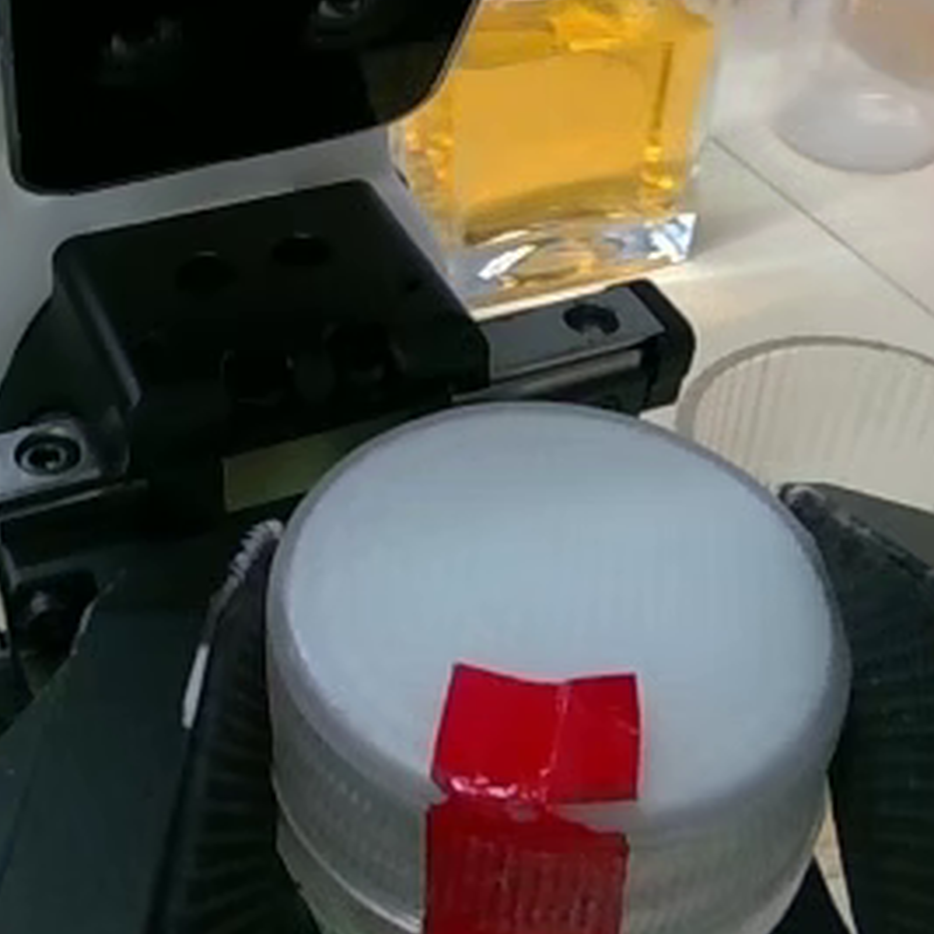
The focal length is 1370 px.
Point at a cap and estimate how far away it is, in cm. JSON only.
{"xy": [557, 655], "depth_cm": 8.1}
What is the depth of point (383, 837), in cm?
7.7
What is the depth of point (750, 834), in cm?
7.6
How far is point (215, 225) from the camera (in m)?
0.135
